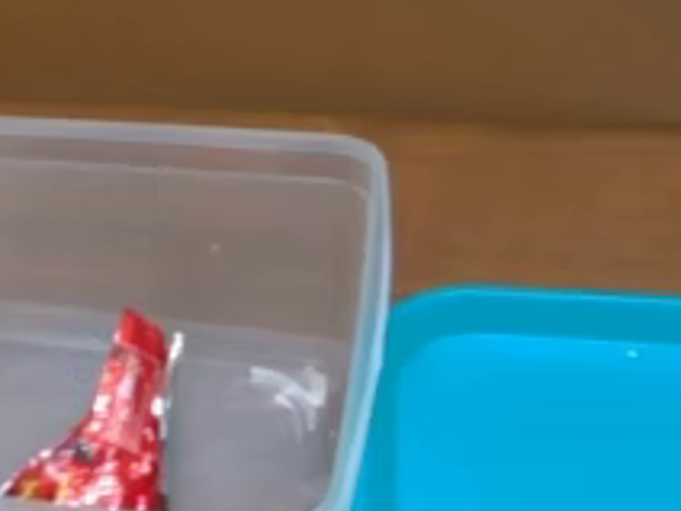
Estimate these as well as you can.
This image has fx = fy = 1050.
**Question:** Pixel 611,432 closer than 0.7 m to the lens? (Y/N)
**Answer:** Y

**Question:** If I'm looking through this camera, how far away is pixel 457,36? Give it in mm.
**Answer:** 591

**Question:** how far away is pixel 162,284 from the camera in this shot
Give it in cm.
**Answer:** 41.6

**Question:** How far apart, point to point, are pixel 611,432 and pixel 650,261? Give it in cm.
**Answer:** 12.6

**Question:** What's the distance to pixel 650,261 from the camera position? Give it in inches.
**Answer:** 19.8

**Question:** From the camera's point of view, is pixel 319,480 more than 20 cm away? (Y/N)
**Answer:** Y

